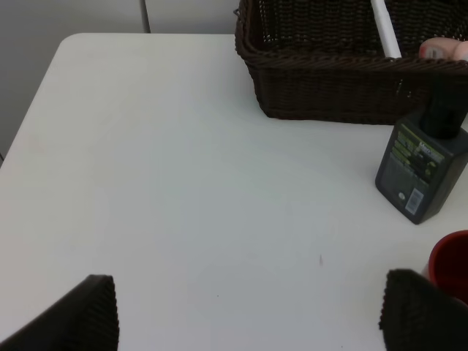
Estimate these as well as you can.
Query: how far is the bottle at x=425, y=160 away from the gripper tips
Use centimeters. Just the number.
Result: 32.4
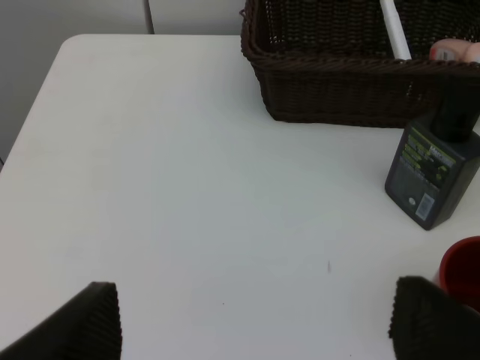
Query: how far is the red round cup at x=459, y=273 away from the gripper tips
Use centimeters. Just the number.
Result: 30.8
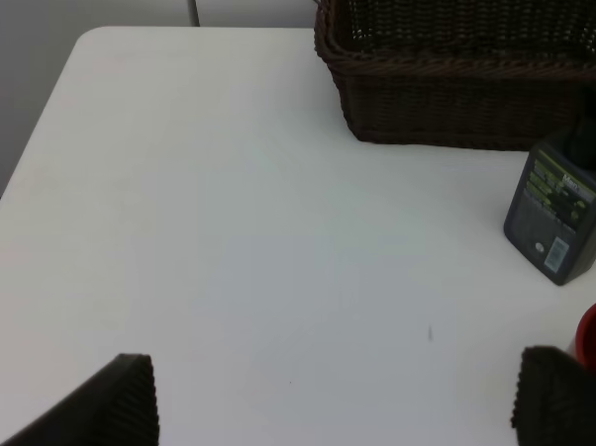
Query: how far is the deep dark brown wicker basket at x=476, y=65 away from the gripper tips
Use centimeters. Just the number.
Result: 39.1
